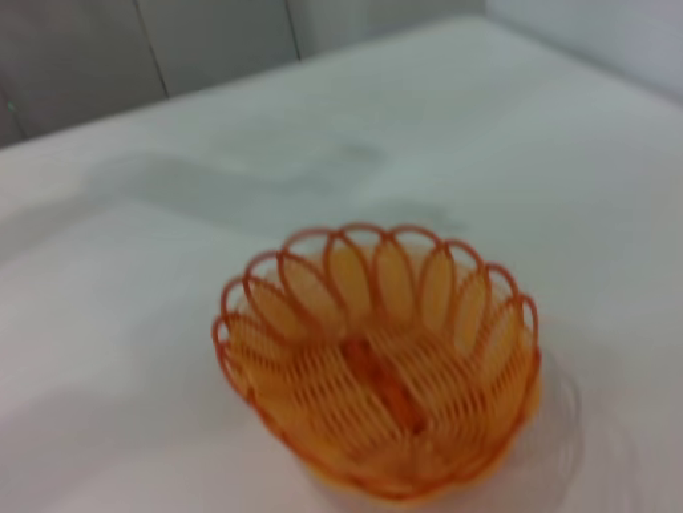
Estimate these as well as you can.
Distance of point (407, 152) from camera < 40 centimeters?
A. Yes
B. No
B.
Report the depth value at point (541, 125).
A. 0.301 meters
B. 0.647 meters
B.
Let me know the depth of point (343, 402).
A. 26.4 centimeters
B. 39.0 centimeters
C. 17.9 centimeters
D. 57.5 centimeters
B.
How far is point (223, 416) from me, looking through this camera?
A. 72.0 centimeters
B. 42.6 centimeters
B.
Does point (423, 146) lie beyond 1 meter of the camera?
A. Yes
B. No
B.
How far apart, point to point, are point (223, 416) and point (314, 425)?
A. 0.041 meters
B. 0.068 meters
B.
